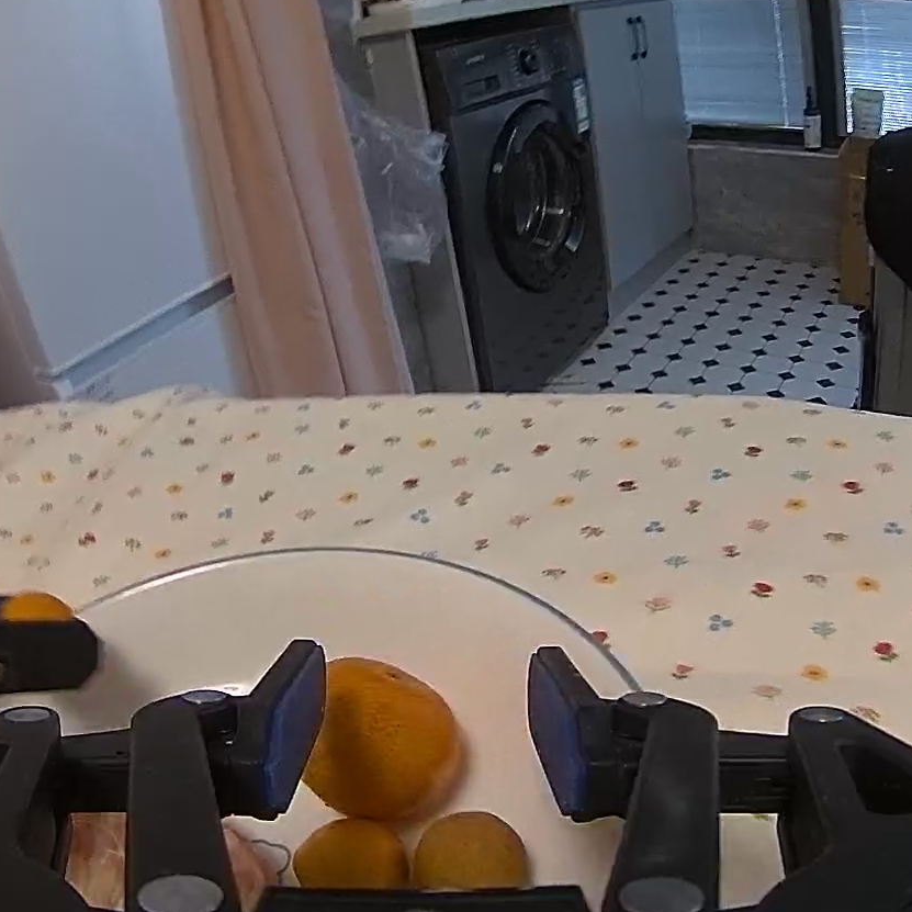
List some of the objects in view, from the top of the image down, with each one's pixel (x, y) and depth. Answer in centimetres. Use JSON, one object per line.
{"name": "black washing machine", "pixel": [510, 104], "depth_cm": 160.7}
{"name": "white plate", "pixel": [471, 635], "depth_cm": 21.0}
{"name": "orange fruit", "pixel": [386, 747], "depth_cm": 17.5}
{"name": "orange fruit", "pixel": [466, 849], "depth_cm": 16.2}
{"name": "orange fruit", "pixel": [342, 853], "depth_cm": 16.7}

